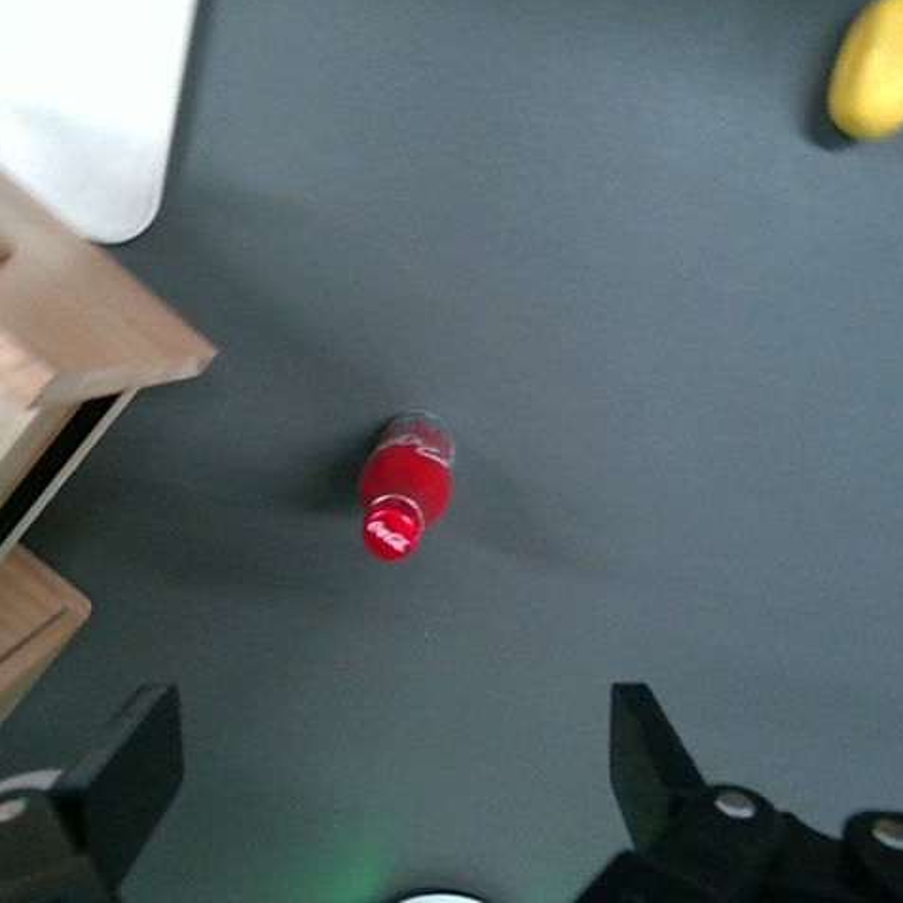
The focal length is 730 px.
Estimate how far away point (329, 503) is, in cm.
54.6
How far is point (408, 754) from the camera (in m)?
0.597
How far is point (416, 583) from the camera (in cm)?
56.0
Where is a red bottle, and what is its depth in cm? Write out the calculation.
Position in the image: (406, 477)
Endpoints: (367, 466), (445, 505)
Span in the image = √((445 − 367)² + (505 − 466)²) = 87 px
Real span ≈ 4.9 cm
Distance = focal length × real span ÷ span in the image = 730 × 4.9 ÷ 87 = 41.1 cm
